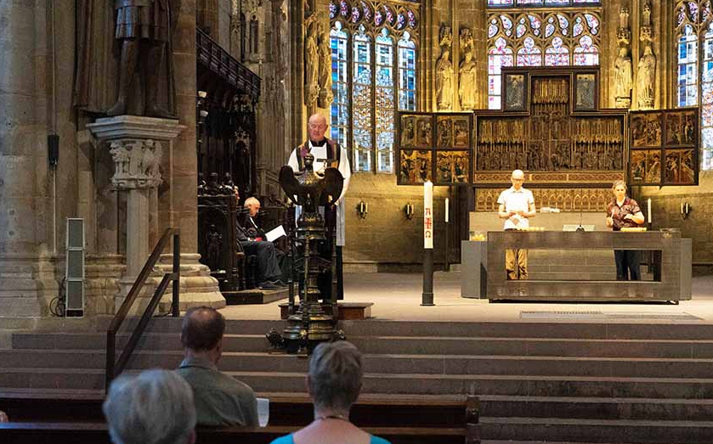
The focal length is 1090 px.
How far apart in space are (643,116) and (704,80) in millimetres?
4410

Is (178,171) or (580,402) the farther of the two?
(178,171)

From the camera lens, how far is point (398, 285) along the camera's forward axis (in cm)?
1879

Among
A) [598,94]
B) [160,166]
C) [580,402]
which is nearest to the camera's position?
[580,402]

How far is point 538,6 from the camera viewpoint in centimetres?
2844

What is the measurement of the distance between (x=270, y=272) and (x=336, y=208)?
147 inches

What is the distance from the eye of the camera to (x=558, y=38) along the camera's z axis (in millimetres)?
28393

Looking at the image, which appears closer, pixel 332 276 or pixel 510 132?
pixel 332 276

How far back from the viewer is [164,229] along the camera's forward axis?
38.1 ft

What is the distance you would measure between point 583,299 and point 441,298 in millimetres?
2057

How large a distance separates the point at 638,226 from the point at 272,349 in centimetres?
645

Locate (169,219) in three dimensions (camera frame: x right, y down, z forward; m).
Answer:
(-1.99, -0.03, 11.65)

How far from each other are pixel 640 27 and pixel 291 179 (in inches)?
788

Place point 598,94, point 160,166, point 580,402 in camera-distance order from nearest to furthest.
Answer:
point 580,402 → point 160,166 → point 598,94

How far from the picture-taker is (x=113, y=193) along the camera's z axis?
447 inches

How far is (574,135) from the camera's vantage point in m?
23.5

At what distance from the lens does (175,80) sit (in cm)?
1163

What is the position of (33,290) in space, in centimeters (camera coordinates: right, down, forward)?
(-316, 67, 1073)

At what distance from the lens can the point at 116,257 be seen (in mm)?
11370

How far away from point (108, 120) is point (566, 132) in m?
14.5

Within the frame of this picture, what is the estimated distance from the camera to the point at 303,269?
30.9 ft

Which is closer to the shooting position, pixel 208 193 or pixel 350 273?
pixel 208 193

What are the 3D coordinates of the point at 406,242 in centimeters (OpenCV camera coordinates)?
(124, 50, 2689)
